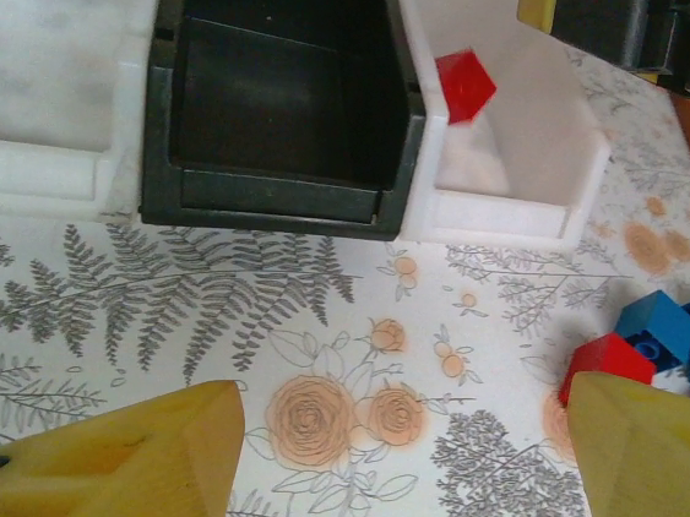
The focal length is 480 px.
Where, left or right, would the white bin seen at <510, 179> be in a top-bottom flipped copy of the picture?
Right.
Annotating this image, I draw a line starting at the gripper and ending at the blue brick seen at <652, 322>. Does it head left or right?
Right.
